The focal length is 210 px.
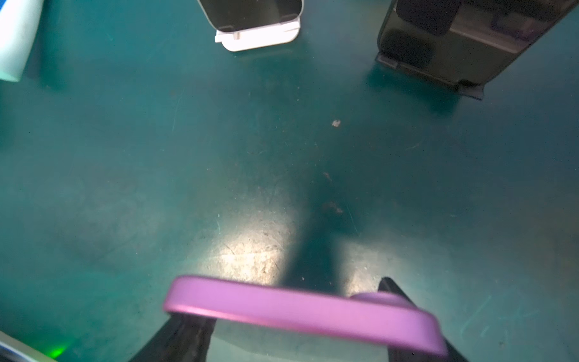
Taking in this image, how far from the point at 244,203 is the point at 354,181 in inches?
3.51

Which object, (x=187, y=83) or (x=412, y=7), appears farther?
(x=187, y=83)

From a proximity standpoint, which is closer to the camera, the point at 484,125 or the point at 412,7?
the point at 412,7

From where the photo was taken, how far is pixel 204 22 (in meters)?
0.184

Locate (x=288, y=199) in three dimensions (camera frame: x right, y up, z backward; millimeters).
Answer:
(-1, -13, -172)

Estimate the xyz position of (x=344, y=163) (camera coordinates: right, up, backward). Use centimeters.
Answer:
(4.3, 1.3, -16.5)

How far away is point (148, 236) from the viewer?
0.195 m

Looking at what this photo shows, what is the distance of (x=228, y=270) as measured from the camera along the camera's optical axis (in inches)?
7.15

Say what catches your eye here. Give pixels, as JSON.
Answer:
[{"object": "purple phone", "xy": [301, 314]}]

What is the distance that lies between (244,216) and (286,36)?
13.9 centimetres

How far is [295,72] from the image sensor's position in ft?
0.561

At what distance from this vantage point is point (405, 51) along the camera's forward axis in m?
0.139

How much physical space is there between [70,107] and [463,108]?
34.7cm

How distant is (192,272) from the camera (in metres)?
0.188

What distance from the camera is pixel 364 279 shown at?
16.3 cm

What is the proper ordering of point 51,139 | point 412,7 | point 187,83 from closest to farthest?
point 412,7
point 187,83
point 51,139

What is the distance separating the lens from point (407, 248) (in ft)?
0.519
